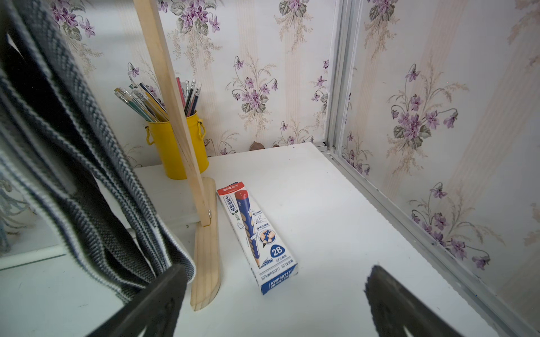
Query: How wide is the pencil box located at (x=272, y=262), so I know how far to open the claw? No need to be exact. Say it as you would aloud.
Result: Five centimetres.
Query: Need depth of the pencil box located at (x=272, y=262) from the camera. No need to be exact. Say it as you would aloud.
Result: Twenty-two centimetres.
